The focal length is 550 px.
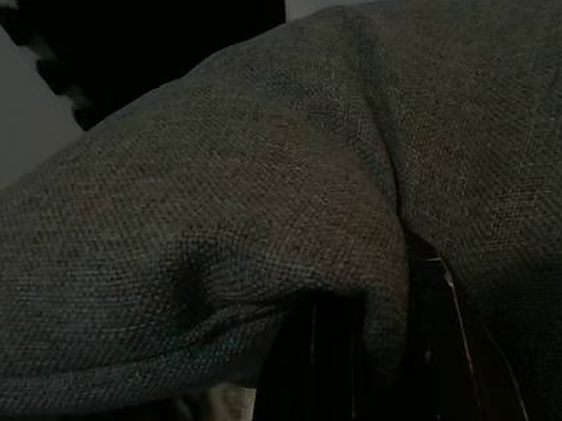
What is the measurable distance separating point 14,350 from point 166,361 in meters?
0.021

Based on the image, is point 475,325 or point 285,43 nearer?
point 475,325

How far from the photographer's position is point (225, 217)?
78 millimetres

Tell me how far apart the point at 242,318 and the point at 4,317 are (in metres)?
0.033

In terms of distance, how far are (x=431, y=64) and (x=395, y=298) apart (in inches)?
2.64

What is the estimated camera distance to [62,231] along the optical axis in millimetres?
84

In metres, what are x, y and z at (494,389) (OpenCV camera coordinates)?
(0.027, 0.022, 0.067)

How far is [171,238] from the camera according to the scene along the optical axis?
0.252 feet

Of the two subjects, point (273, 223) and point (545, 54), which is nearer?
point (273, 223)

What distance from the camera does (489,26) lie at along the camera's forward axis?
0.401ft

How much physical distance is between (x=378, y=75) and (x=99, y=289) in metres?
0.076

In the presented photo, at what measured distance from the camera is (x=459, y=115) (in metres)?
0.110

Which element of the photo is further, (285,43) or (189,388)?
(285,43)

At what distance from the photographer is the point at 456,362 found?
6.9 cm

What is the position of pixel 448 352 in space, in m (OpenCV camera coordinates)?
(0.022, 0.018, 0.070)

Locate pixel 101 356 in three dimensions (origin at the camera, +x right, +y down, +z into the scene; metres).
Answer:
(-0.025, 0.021, 0.081)

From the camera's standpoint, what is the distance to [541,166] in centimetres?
9.1

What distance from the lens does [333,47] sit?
0.392ft

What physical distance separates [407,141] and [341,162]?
0.079ft

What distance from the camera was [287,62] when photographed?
11.7cm

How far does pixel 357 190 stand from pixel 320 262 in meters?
0.017
